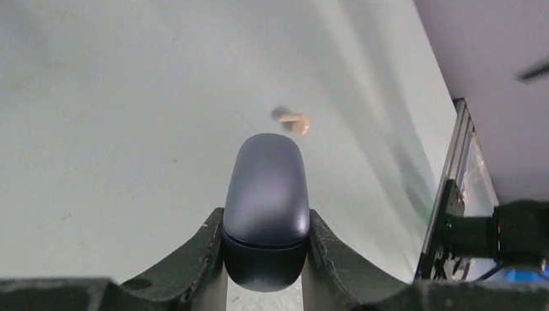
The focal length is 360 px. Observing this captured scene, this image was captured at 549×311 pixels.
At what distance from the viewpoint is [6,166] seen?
0.166 m

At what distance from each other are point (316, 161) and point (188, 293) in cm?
28.5

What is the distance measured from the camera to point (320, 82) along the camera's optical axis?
0.367m

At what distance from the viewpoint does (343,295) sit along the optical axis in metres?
0.063

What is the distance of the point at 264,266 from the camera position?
0.366ft

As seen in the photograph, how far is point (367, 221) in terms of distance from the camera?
397 millimetres

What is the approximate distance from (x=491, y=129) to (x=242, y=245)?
78.3cm

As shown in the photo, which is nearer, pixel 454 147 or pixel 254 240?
pixel 254 240

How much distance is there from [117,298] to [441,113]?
0.666 m

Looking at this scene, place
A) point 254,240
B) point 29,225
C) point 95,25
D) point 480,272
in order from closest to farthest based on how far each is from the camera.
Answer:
point 254,240
point 29,225
point 95,25
point 480,272

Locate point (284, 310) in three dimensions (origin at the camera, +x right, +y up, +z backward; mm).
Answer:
(8, -126, -285)

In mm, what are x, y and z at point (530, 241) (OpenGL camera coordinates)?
(319, -107, -441)

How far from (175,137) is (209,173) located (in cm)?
3.5

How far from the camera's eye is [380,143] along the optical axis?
17.51 inches

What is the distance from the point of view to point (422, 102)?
564 mm

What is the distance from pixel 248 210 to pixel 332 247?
0.093 feet

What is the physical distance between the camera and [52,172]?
7.09 inches

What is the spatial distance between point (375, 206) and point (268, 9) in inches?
9.52

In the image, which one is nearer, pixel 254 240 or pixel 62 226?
pixel 254 240

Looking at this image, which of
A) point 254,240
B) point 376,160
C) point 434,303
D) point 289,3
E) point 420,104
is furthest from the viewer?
point 420,104

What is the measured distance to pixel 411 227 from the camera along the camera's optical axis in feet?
1.571

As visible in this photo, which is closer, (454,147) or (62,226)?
(62,226)

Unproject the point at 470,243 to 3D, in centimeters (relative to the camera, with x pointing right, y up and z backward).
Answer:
(27.8, -12.4, -50.2)
